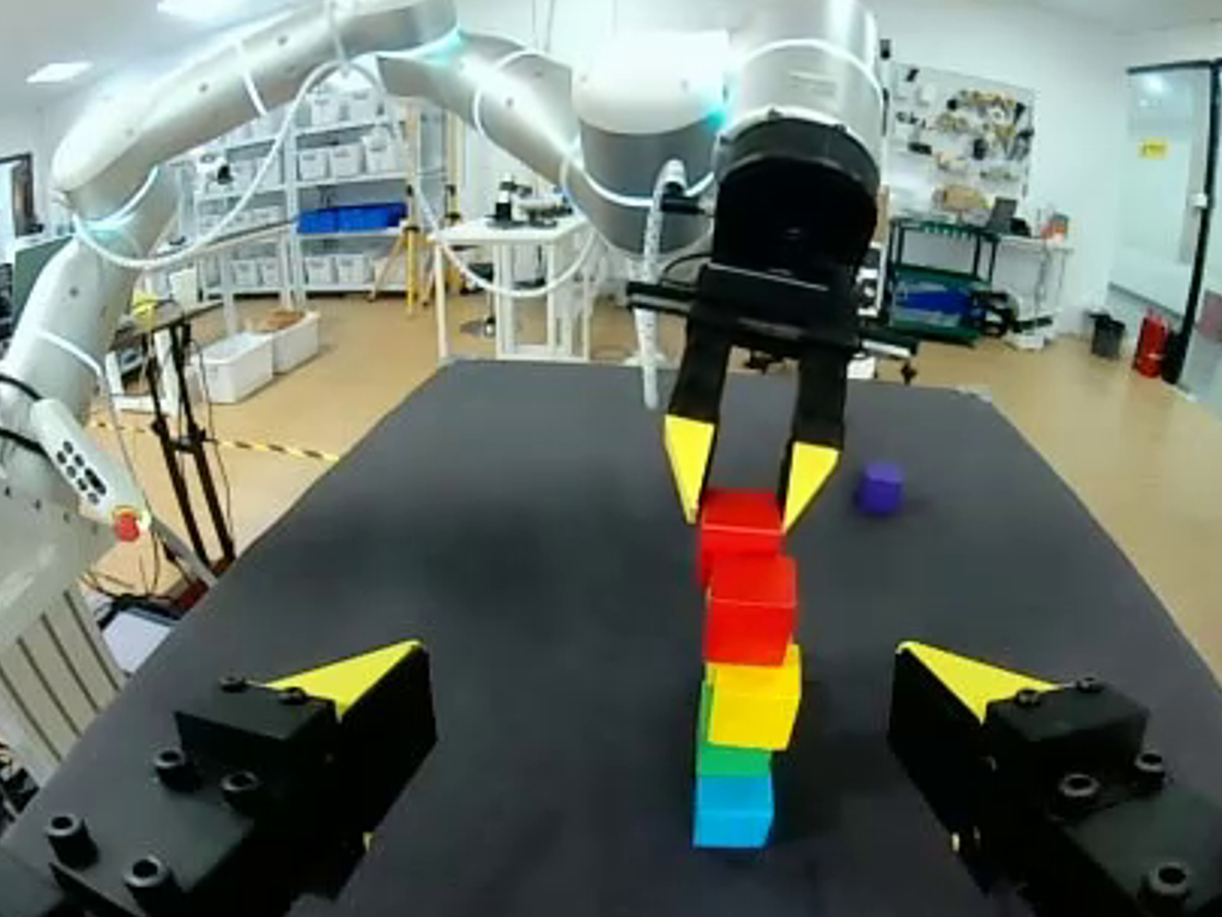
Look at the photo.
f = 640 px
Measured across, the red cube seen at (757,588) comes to 3 centimetres.
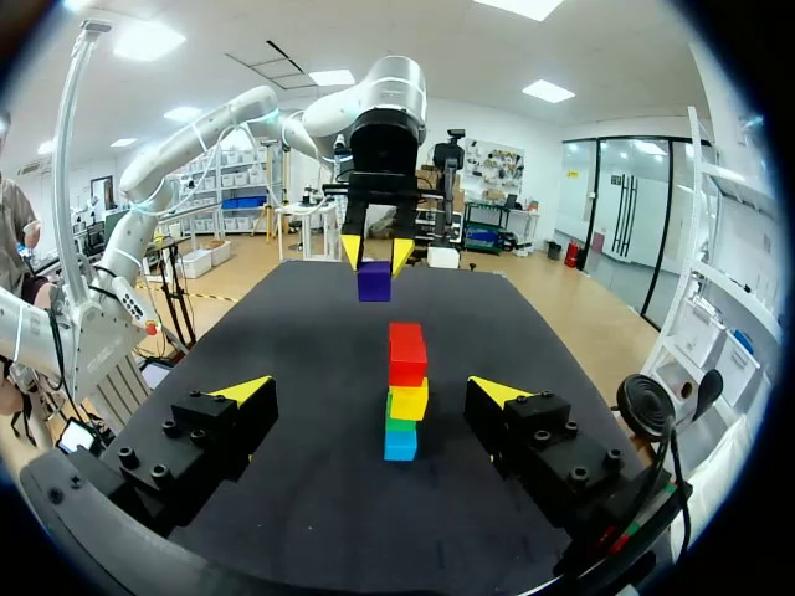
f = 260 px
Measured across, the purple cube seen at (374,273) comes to 3 centimetres.
